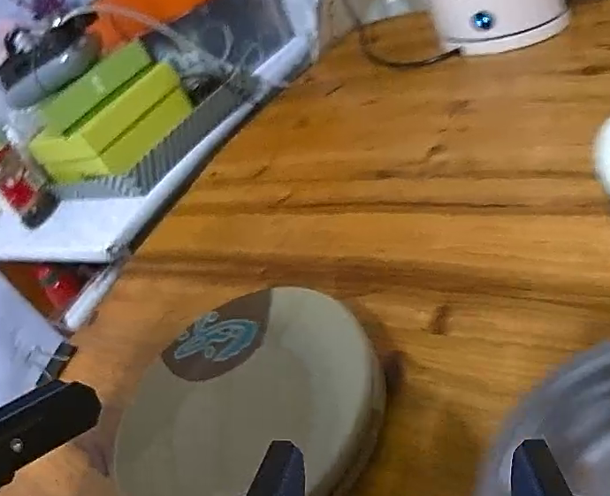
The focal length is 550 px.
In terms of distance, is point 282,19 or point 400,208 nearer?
point 400,208

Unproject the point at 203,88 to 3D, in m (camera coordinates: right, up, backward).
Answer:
(-0.142, 0.216, -0.710)

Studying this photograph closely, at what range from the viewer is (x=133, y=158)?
2.139 feet

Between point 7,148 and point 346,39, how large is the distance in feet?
1.728

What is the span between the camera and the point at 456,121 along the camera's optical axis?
421 mm

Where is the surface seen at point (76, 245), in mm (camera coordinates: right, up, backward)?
(-284, 10, -632)

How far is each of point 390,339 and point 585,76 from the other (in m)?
0.289

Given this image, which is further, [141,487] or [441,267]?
[441,267]

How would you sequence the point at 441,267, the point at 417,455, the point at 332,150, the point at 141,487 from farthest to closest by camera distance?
the point at 332,150 > the point at 441,267 > the point at 141,487 > the point at 417,455

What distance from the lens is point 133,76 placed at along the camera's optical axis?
655 millimetres

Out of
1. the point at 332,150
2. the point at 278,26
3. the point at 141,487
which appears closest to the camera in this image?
the point at 141,487

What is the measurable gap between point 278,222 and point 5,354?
3.298 ft

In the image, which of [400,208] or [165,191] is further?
[165,191]

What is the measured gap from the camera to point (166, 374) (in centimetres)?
30.7

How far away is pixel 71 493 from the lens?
1.058 feet

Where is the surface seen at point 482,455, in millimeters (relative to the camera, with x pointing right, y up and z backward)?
(74, -89, -211)

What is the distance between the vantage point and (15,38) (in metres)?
0.645

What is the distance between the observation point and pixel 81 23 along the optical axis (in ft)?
2.136

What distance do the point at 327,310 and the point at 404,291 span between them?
0.056 meters

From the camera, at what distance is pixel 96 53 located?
676 mm

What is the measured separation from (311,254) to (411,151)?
118 mm

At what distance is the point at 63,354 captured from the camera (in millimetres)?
451

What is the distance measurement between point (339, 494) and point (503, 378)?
0.092 meters
